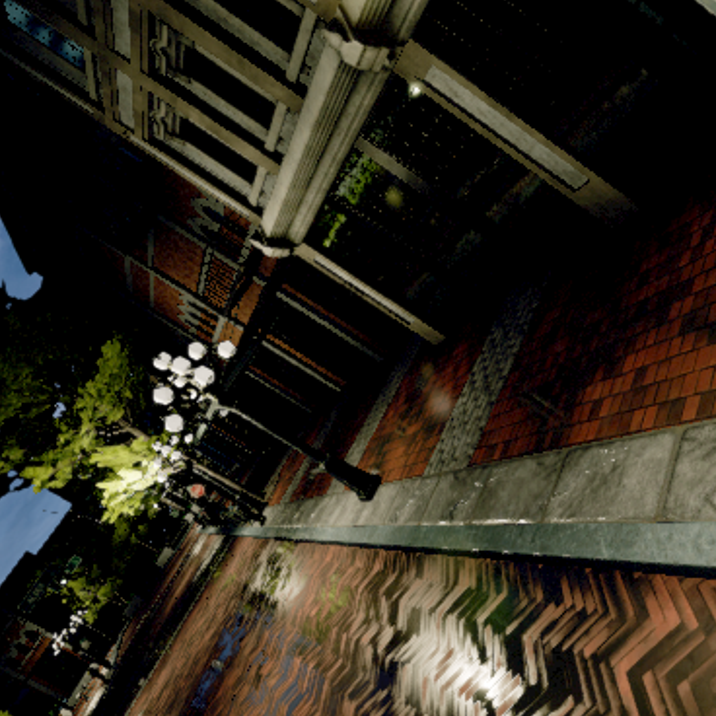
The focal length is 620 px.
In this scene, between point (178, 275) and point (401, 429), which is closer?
point (401, 429)

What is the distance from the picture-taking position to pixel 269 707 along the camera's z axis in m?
8.89

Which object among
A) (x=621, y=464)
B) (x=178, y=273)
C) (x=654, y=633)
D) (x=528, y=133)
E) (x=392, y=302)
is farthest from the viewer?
(x=178, y=273)

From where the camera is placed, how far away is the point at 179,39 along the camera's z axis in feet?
25.5

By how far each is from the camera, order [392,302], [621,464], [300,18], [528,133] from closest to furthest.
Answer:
1. [621,464]
2. [528,133]
3. [300,18]
4. [392,302]

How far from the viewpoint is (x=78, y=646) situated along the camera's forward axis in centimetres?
3854

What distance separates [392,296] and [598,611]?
24.2ft

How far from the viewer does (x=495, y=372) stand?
299 inches

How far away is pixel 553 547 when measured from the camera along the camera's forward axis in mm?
4461

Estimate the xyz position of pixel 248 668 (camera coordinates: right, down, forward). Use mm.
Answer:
(-1722, 4976, 11062)

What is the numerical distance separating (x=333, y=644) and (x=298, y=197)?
5936mm

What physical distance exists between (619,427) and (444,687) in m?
2.45

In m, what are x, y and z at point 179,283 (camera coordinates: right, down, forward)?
(-5.16, -2.31, 18.77)

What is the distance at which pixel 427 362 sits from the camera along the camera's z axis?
11.2 meters

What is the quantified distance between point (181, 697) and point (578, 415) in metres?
13.0

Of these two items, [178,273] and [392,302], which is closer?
[392,302]

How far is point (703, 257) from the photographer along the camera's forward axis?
15.3ft

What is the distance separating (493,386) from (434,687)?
326cm

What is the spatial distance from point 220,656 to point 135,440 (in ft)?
24.5

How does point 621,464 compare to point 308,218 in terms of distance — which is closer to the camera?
point 621,464

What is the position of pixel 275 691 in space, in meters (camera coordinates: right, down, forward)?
(-1.04, 4.37, 9.03)

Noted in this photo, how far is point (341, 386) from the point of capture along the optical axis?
1945cm

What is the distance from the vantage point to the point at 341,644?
7.72 meters
